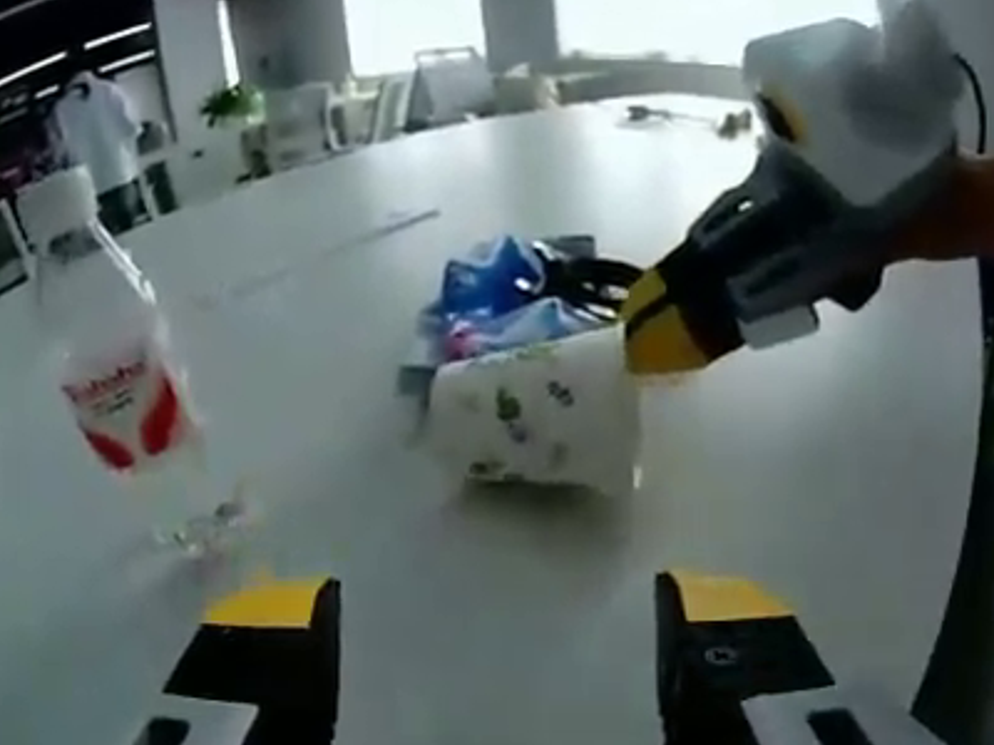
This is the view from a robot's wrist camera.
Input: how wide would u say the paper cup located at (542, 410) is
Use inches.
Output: That'd be about 2.2 in.
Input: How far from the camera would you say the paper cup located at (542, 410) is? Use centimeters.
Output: 19.9 cm.
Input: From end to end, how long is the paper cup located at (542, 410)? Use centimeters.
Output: 8.6 cm end to end.
